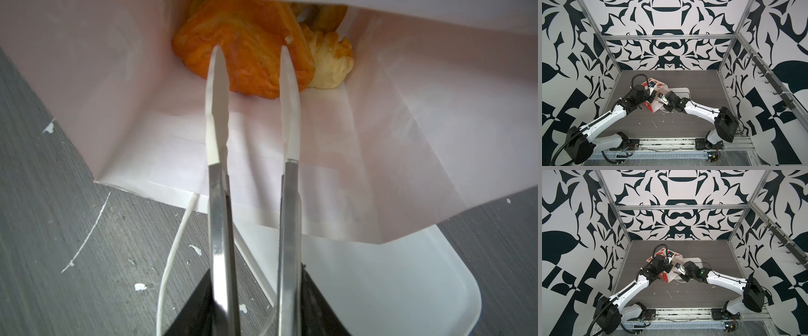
Operator: L/R offset to the pale yellow croissant located at (331, 62) from the tips? Roughly is fine.
Robot: right by 84 mm
Operator: Would a 100 mm advance of the TCP along its approach vector fall short of the pale yellow croissant located at (331, 62)?
Robot: yes
